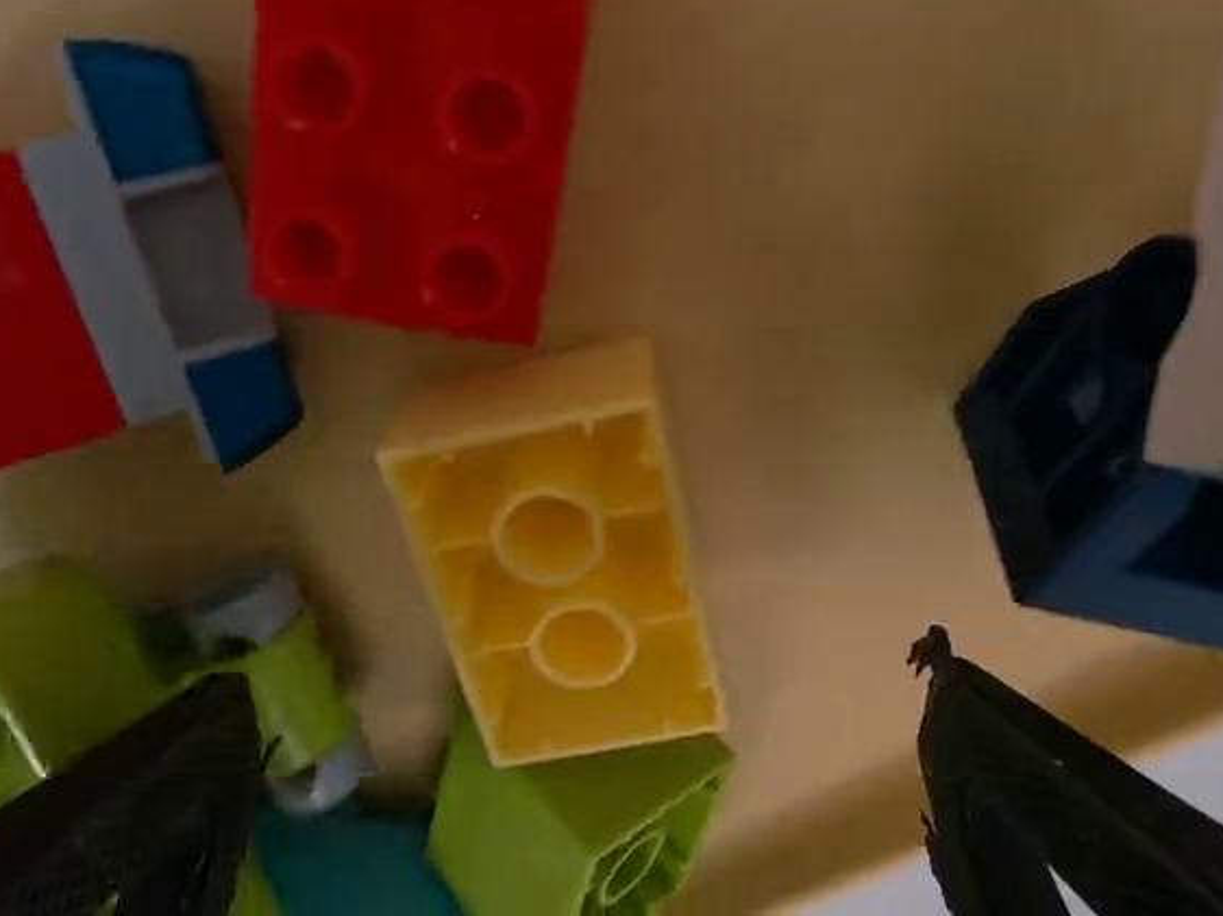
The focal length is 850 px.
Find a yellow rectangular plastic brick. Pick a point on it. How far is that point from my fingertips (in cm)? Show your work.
Where the fingertips would meet: at (590, 710), depth ≈ 9.5 cm
Yellow rectangular plastic brick: at (532, 481), depth ≈ 9.6 cm
Ahead = object depth - fingertip depth = 9.6 - 9.5 = 0.1 cm
Right of the fingertips ≈ -0.7 cm
Down from the fingertips ≈ -2.5 cm
Distance = √(ahead² + right² + down²) = √(0.1² + (-0.7)² + (-2.5)²) = 2.6 cm
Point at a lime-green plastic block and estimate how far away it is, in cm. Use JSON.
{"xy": [595, 834], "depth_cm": 11.3}
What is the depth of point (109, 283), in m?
0.09
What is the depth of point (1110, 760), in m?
0.07
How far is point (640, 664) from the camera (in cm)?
11.0
